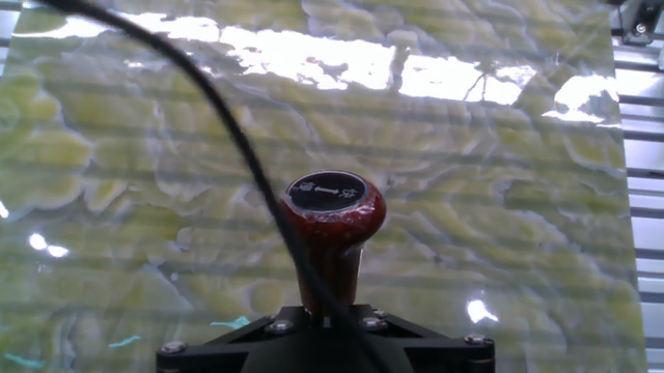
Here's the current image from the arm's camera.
> Tell me how far into the scene point (370, 123) sits, measured from the camera. Tell me briefly.
Close to 454 mm.
> Tell me how far into the scene point (585, 78) sits, measured from the camera. Tell me briefly.
Close to 488 mm.
> Tell me how far into the scene point (375, 23) sits, measured from the camera. Tell me briefly.
Close to 486 mm.
> Tell me how far into the scene point (541, 354) sits, measured from the camera. Tell me briefly.
Close to 407 mm.
> Tell me how far into the scene point (449, 232) sits, measured from the camera. Tell me briefly.
Close to 431 mm.
> Tell me how far into the scene point (170, 231) sits, measured from the camera. Tell me briefly.
Close to 410 mm.
> Give me the range from the camera to point (598, 244). Tell me briefly.
Roughly 440 mm.
